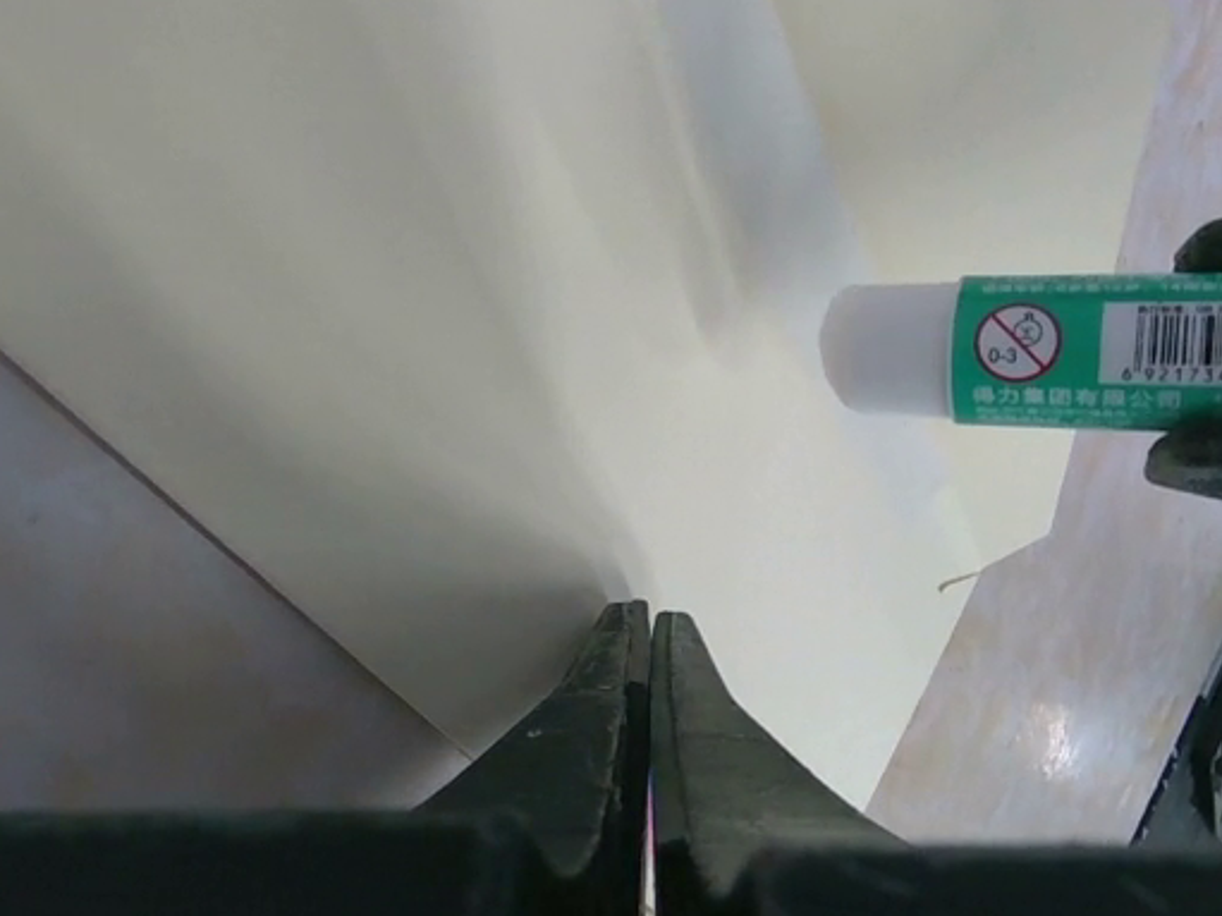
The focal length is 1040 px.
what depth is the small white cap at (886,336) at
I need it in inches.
Roughly 5.2 inches from the viewpoint.
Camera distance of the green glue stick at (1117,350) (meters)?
0.120 meters.
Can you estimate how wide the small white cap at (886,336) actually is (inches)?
I'd put it at 0.7 inches.
